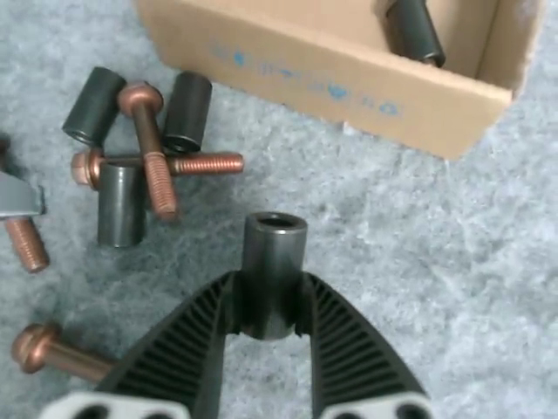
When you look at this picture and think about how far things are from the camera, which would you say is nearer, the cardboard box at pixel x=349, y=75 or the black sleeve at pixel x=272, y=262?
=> the black sleeve
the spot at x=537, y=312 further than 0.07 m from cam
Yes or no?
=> yes
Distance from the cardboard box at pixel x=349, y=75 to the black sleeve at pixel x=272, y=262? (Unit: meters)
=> 0.082 m
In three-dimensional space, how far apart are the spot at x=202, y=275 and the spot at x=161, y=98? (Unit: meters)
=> 0.087 m
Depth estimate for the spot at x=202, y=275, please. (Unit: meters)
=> 0.170 m
